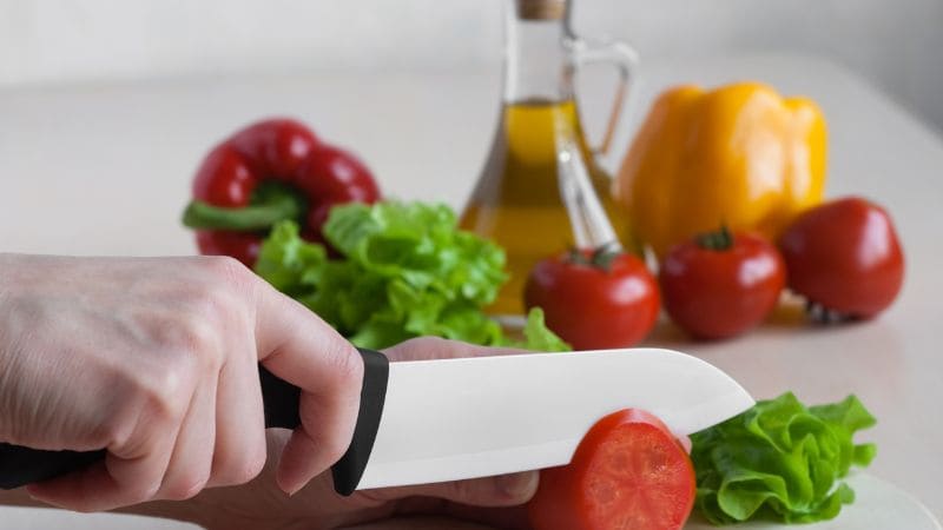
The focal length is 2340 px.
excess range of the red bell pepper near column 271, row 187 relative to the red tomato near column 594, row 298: 20 centimeters
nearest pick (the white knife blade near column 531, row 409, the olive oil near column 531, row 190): the white knife blade
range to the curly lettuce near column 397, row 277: 102 centimeters
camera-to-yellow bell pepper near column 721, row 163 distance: 116 centimeters
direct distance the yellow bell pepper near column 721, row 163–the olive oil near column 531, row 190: 11 centimeters
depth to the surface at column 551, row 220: 109 centimeters
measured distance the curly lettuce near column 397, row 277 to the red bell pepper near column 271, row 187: 23 centimeters
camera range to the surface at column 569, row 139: 110 centimeters
